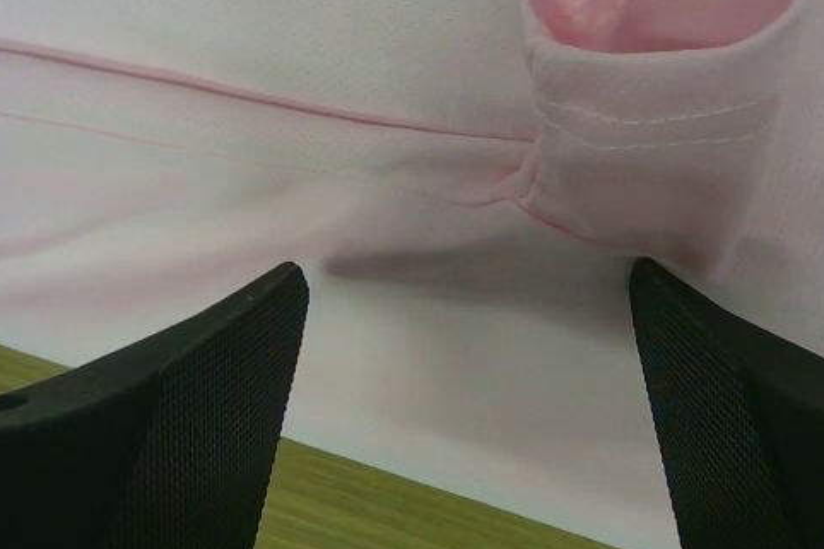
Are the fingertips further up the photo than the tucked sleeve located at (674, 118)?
no
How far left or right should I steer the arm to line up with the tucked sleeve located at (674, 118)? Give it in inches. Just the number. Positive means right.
1.6
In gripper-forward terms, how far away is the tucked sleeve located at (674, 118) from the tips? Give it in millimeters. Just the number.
8
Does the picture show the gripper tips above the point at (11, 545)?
yes
